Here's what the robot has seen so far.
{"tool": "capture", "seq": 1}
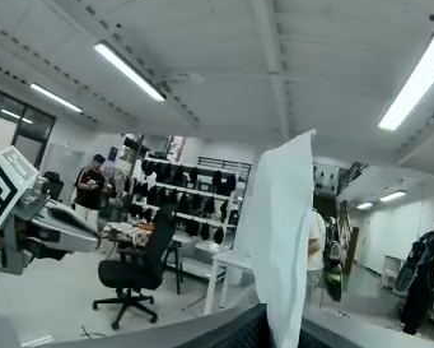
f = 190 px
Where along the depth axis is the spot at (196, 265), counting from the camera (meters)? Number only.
3.1
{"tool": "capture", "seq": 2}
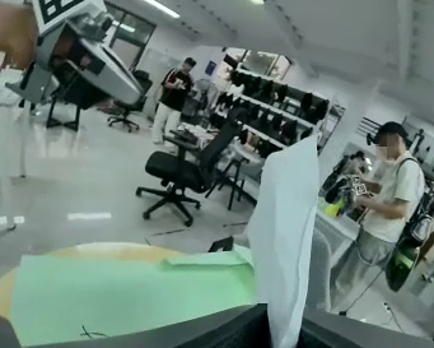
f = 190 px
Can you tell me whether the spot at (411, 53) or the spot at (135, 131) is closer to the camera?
spot at (411, 53)
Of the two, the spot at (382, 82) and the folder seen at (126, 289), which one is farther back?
spot at (382, 82)
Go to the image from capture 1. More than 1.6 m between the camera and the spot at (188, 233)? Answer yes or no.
Yes
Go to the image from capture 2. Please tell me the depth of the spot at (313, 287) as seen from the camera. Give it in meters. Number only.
0.6
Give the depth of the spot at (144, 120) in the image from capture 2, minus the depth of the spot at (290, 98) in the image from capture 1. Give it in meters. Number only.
2.4
